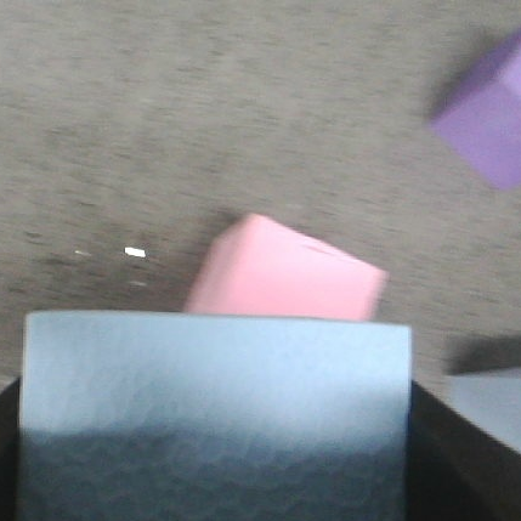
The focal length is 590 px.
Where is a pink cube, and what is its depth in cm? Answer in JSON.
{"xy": [262, 270], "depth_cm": 24.1}
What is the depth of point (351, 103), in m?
0.33
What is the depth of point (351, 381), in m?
0.09
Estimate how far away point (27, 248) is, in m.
0.28
